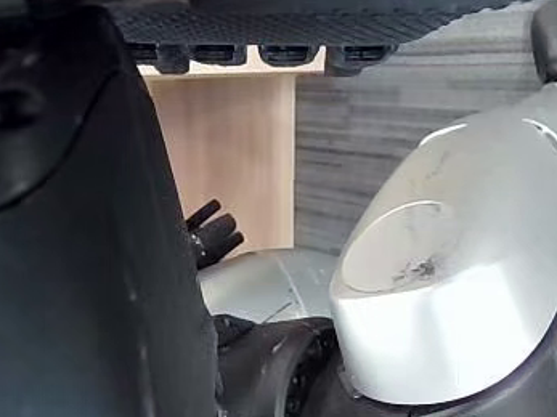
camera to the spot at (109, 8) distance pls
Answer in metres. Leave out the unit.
0.062
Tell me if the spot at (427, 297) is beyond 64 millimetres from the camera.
Yep.
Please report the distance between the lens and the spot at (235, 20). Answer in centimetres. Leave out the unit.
6.9
